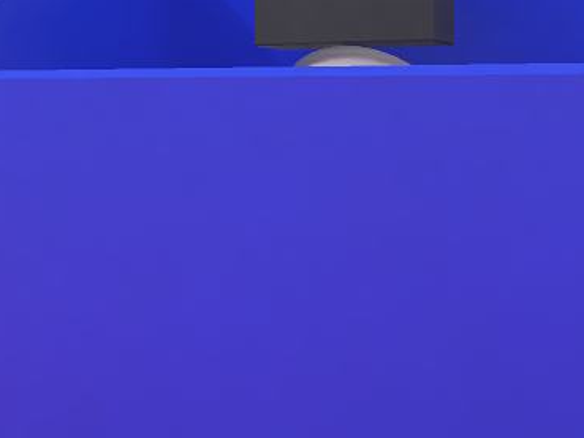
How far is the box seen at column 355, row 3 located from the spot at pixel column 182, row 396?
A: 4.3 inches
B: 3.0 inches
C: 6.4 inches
C
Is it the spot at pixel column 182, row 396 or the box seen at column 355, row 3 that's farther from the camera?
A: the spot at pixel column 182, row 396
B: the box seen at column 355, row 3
B
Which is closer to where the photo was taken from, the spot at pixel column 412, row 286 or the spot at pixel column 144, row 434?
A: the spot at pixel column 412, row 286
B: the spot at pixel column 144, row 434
A
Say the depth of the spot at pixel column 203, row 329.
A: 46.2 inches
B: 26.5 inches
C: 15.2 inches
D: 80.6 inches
C
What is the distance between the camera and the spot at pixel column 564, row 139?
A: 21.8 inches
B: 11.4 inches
B
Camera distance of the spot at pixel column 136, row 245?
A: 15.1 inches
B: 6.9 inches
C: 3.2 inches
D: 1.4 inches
A
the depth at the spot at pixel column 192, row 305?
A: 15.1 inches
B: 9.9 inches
A
